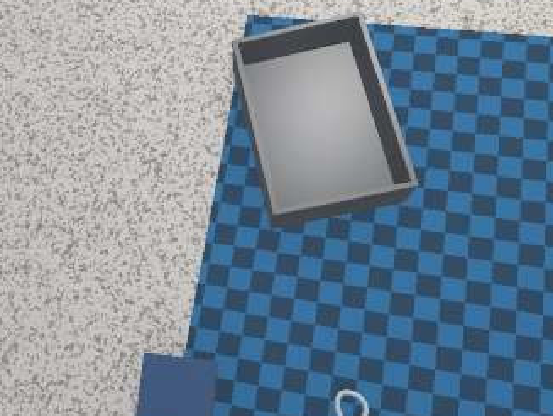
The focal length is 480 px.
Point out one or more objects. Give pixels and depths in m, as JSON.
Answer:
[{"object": "cube", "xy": [176, 394], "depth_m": 0.274}, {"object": "tray", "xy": [320, 120], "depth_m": 0.397}]

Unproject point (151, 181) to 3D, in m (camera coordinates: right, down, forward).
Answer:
(-0.100, -0.020, 0.374)

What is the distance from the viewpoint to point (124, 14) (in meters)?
0.429

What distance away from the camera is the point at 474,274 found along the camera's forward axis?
14.33 inches

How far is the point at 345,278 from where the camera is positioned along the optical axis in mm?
356

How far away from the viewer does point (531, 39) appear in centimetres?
43.7

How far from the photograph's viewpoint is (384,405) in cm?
32.6

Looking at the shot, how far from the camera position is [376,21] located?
17.30 inches

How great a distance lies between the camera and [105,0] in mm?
433

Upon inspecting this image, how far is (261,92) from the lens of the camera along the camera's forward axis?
0.403 m
